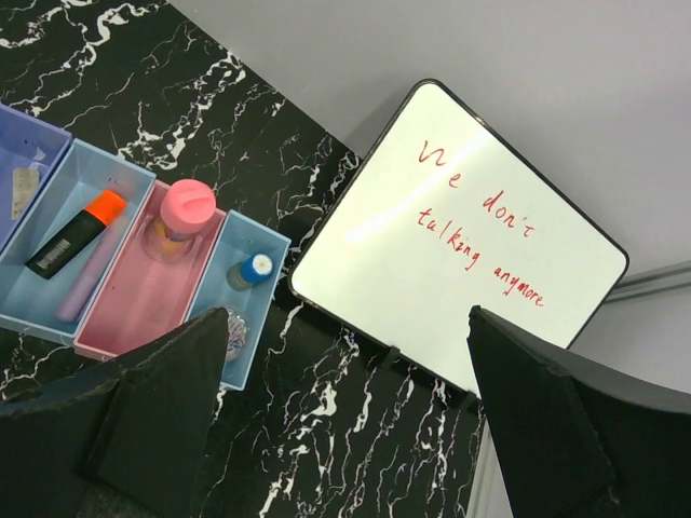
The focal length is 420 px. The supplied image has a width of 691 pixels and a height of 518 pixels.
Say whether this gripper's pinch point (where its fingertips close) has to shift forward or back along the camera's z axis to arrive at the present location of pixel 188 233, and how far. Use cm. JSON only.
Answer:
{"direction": "forward", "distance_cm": 23.8}

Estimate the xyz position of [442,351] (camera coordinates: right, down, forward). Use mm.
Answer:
(125, 119, 571)

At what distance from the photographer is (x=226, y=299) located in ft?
1.588

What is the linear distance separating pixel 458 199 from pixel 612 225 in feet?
0.819

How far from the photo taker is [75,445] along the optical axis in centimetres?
6.7

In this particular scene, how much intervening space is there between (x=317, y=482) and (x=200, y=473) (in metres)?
0.135

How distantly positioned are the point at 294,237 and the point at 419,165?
0.611 ft

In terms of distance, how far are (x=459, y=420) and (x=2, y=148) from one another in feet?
2.099

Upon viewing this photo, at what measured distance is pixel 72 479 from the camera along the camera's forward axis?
6.7 cm

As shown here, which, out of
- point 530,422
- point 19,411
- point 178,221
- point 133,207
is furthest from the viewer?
point 133,207

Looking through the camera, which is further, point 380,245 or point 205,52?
point 205,52

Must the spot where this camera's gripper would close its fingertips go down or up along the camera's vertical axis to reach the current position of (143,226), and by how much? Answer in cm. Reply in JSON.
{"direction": "up", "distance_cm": 5.9}

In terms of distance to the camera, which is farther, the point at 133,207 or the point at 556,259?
the point at 556,259

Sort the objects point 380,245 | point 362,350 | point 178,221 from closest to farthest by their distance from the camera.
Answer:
point 178,221 → point 380,245 → point 362,350

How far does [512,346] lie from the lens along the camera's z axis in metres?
0.108

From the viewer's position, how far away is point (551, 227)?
56.3 cm

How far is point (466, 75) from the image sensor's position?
0.493 m

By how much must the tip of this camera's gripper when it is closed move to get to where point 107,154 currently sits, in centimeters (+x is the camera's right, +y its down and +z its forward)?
(-22.5, -12.1, 24.3)

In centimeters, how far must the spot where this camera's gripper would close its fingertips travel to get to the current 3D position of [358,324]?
38.6

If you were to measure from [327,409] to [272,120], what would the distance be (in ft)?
1.304

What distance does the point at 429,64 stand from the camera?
0.500 meters

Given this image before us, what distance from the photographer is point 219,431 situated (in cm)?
44.3

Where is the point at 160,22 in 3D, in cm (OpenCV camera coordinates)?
(-24.8, -31.7, 54.8)

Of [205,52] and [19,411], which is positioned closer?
[19,411]

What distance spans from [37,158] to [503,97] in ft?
1.669

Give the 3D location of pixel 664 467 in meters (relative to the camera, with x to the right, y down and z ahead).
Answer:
(0.043, 0.028, 0.057)

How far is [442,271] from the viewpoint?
1.777 feet
